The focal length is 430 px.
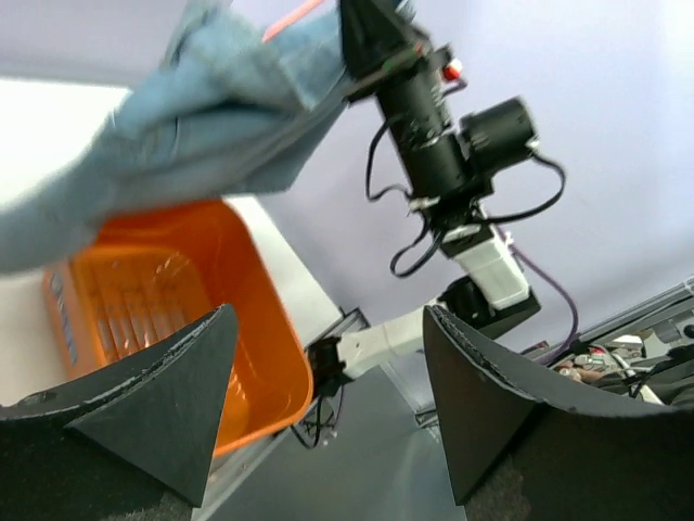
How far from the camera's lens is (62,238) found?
1.203 ft

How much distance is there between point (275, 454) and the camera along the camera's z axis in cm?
70.9

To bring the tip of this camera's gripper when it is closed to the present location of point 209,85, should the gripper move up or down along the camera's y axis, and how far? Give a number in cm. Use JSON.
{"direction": "up", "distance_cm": 14.5}

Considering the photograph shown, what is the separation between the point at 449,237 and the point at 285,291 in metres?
0.58

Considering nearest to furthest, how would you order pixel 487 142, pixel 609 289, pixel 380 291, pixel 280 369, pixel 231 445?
pixel 487 142
pixel 231 445
pixel 280 369
pixel 609 289
pixel 380 291

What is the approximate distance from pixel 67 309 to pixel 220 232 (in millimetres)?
272

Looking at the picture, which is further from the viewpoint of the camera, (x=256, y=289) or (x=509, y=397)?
(x=256, y=289)

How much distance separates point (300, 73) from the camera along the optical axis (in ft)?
1.13

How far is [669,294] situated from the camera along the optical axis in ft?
2.33

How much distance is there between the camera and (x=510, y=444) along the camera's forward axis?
72 mm

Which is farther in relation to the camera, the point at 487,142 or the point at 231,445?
the point at 231,445

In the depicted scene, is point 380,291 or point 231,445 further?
point 380,291

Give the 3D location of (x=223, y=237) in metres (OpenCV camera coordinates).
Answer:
(-0.204, -0.048, 0.721)

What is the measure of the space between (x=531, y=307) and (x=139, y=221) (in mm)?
596

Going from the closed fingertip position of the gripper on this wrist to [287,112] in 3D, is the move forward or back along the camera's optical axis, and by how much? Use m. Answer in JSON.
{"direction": "forward", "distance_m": 0.214}

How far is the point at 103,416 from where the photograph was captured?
0.223ft

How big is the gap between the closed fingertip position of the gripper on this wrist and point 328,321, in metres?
0.85

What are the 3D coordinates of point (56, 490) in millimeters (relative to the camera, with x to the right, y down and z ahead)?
(-41, 32, 61)

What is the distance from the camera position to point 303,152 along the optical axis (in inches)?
18.32

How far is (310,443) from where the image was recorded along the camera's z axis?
76.6cm

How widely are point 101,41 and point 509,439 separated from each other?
3.453 ft

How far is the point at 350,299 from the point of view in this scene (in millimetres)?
1082

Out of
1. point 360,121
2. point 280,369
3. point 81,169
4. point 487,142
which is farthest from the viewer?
point 360,121

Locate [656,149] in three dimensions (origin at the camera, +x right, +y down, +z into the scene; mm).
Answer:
(512, -190, 691)

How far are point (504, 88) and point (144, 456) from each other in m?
0.84

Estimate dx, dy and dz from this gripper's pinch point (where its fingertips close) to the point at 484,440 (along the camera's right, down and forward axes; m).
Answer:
(0.033, 0.018, -0.064)

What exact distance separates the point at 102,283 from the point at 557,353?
2.659 feet
